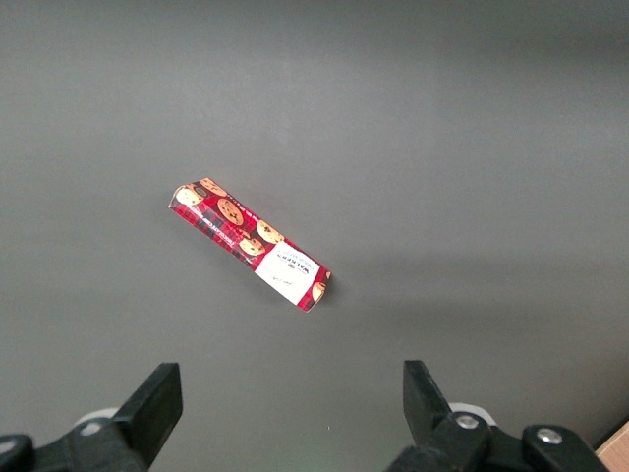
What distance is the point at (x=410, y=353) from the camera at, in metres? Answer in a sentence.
The point at (x=410, y=353) sits 0.624 metres from the camera.
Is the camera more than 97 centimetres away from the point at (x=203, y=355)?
no
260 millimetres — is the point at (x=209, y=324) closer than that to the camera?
no
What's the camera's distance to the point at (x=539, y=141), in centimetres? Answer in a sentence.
In camera coordinates, the point at (x=539, y=141) has a depth of 54.4 centimetres.
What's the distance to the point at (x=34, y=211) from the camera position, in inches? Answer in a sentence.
From where the picture was taken, the point at (x=34, y=211) is about 22.1 inches away.
